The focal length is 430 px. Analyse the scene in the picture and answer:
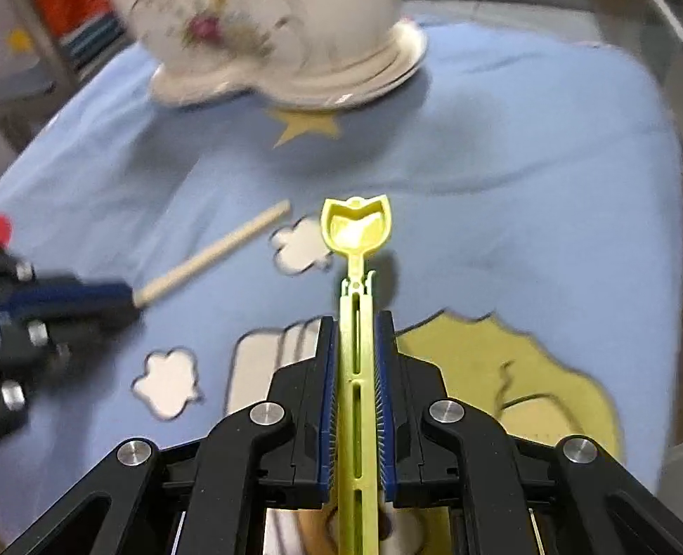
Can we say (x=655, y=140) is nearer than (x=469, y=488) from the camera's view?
No

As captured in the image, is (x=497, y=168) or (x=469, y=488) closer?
(x=469, y=488)

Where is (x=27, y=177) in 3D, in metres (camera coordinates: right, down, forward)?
(-0.239, -0.067, 0.257)

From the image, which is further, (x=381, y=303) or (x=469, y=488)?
(x=381, y=303)

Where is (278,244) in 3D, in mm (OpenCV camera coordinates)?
(-27, -14, 182)

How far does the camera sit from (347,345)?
0.403 feet

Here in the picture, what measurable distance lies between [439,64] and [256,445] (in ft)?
0.76

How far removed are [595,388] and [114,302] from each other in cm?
18.1

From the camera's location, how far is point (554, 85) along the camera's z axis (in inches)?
7.94

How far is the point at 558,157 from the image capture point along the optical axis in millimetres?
175

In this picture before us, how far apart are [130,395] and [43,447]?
2.18 inches

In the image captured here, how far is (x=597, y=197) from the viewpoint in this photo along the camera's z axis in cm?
16.0

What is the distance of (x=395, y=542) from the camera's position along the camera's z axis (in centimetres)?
11.1

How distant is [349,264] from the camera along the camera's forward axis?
0.14m

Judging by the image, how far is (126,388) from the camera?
157 mm

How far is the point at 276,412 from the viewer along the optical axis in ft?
0.27

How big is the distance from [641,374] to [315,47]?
0.620ft

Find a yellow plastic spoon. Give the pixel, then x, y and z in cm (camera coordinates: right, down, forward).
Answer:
(356, 245), at (0.5, -1.1, 14.6)
